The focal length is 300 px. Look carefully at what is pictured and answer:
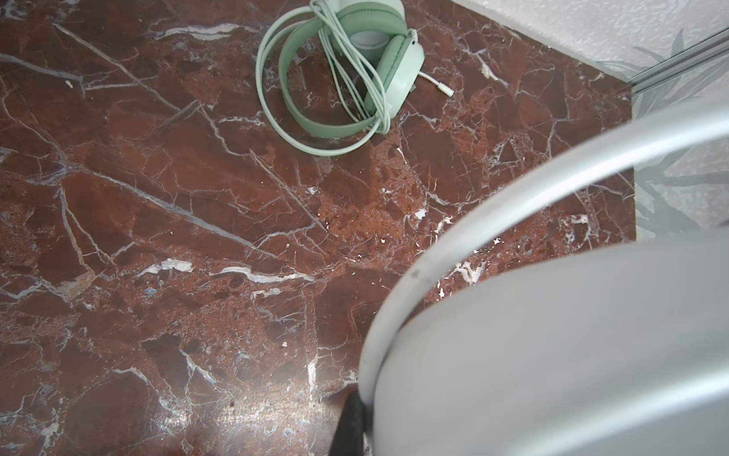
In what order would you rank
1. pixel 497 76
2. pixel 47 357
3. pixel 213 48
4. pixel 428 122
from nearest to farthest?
1. pixel 47 357
2. pixel 213 48
3. pixel 428 122
4. pixel 497 76

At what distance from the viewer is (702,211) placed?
0.611m

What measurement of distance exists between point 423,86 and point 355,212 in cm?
23.8

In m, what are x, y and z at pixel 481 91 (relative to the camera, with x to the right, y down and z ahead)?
(0.215, -0.231, 0.547)

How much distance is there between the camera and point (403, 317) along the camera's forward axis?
0.248 feet

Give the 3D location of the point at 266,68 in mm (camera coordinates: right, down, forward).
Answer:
(-133, -202, 420)

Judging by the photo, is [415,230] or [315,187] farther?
[415,230]

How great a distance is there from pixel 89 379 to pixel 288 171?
0.999 ft

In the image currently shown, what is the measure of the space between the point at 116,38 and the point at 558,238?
73.8cm

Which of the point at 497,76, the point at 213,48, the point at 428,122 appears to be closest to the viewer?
the point at 213,48

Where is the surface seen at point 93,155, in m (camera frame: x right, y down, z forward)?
(-0.299, -0.074, 0.345)

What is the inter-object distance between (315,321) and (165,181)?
0.243 m

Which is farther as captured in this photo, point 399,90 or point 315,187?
point 315,187

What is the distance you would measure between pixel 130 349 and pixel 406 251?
360 millimetres

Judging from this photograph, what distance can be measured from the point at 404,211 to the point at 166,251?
318 mm

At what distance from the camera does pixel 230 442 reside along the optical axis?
1.163ft

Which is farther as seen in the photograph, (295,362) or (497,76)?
(497,76)

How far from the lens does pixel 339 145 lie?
442mm

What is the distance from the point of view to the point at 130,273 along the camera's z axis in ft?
1.126

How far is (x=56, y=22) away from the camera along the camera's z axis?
34.9cm

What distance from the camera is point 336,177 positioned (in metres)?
0.436

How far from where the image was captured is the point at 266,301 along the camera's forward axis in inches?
15.19

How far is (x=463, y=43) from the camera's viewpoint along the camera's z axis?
54.5 cm
